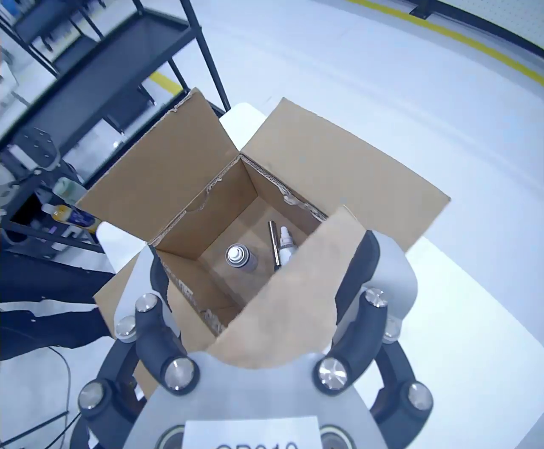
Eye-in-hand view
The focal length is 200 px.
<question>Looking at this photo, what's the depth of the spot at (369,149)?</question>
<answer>0.309 meters.</answer>
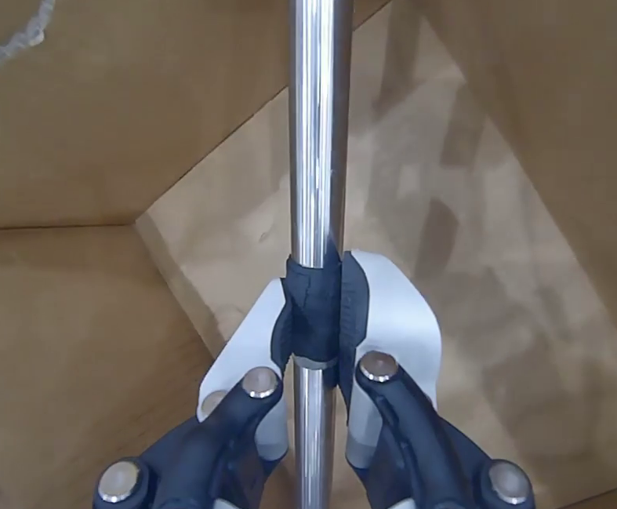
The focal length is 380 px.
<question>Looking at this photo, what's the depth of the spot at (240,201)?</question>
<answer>0.254 meters.</answer>
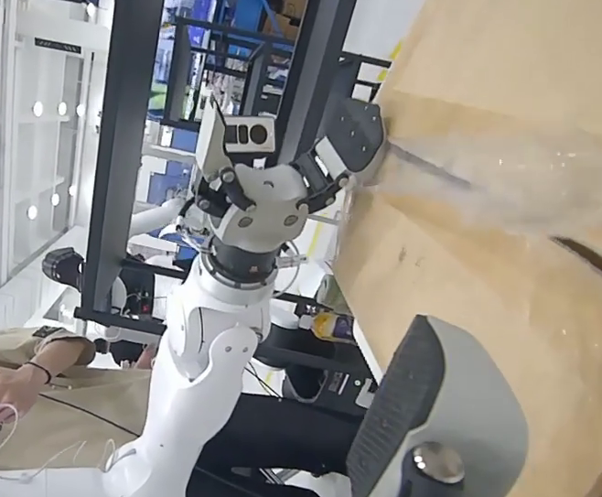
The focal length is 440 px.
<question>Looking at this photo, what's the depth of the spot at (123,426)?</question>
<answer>0.918 meters.</answer>
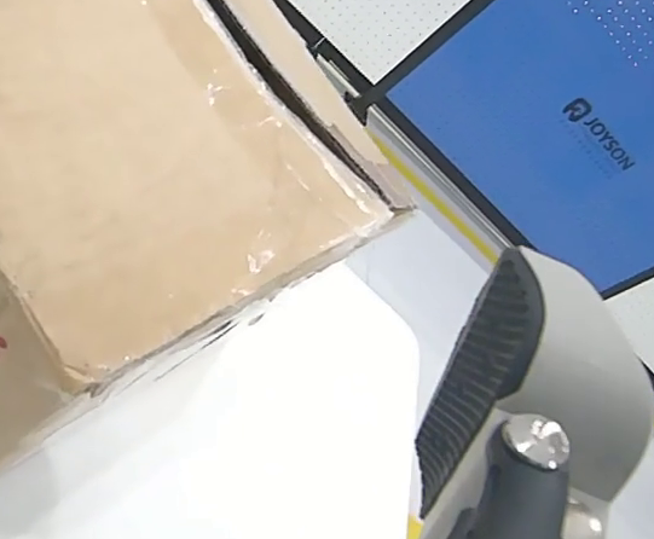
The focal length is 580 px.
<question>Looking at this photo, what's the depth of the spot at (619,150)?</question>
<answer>2.571 meters.</answer>
